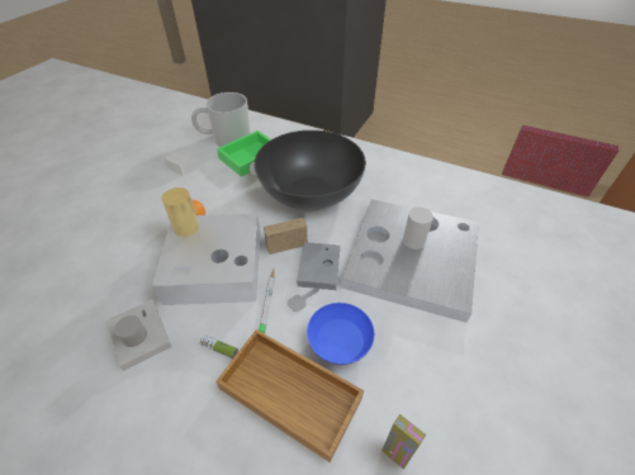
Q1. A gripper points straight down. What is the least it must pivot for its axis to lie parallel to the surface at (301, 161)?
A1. 46°

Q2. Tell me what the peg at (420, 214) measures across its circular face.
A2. 4 cm

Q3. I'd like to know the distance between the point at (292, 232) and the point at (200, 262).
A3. 14 cm

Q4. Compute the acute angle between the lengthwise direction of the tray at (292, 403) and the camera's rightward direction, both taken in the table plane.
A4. 30°

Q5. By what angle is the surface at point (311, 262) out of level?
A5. 0°

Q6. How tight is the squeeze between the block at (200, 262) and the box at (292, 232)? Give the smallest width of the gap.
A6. 1 cm

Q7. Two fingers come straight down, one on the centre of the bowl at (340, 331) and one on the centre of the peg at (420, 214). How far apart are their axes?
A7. 20 cm

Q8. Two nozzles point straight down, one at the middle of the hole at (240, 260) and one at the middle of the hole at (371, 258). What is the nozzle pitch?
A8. 19 cm

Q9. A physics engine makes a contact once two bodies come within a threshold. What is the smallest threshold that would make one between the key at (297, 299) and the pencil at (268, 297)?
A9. 2 cm

